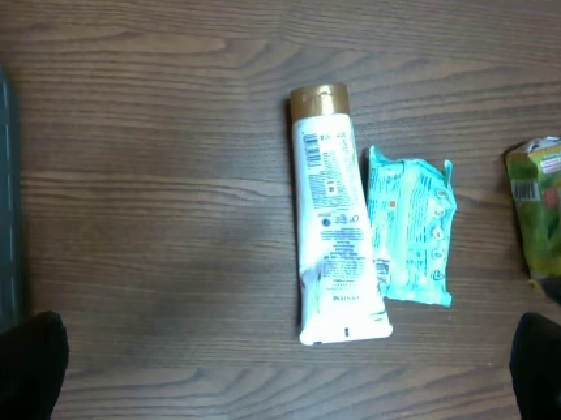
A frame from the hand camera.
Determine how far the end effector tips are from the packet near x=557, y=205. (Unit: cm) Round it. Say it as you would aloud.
Thirty-five centimetres.
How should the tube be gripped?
Grip it gently across its body, so that it isn't squeezed hard enough to push out the contents.
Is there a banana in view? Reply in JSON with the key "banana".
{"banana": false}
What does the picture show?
A top-down view of a dark wood-grain surface with a white tube with a gold cap, a light blue packet beside it, and a green packet partly in view at the right.
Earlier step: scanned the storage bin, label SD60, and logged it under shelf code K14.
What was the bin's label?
SD60
